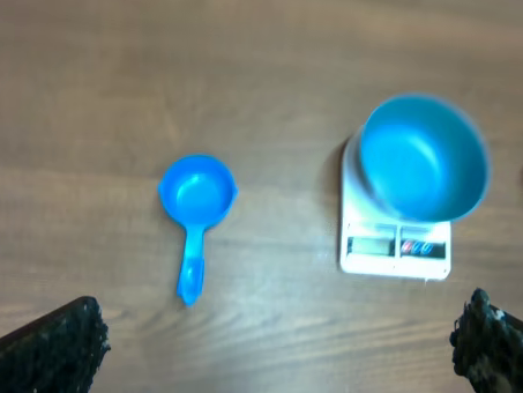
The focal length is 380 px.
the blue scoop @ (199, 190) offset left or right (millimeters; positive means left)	+114
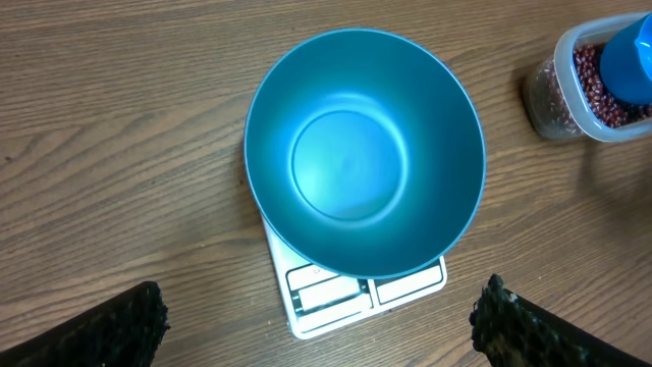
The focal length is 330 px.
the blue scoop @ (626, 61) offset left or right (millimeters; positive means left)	-283
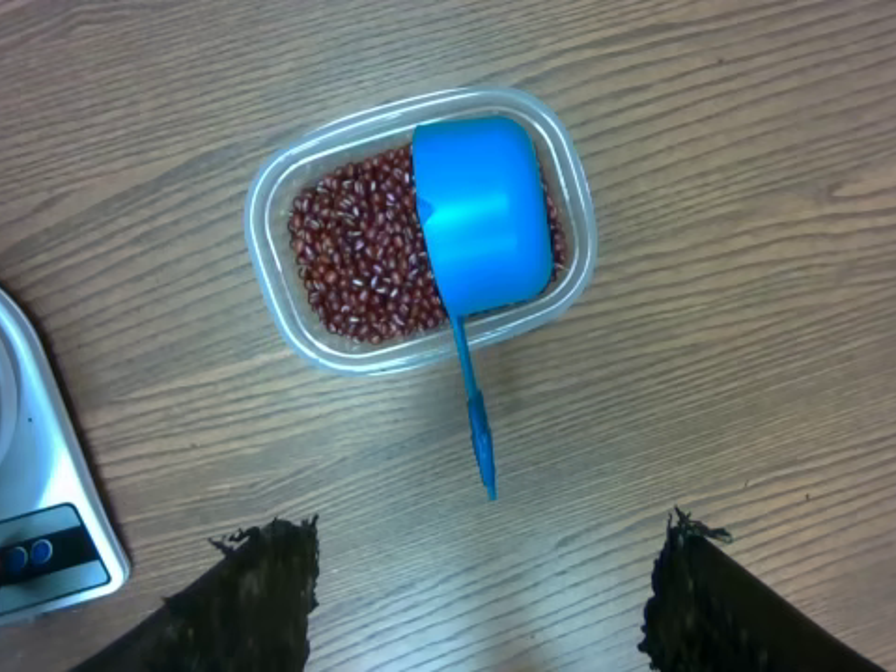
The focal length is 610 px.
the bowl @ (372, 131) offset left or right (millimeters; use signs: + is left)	+58
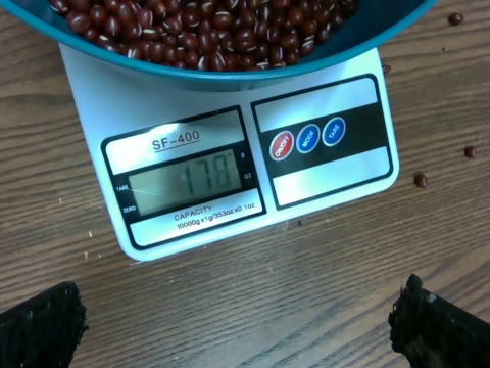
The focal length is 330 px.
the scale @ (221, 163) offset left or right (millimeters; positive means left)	+12
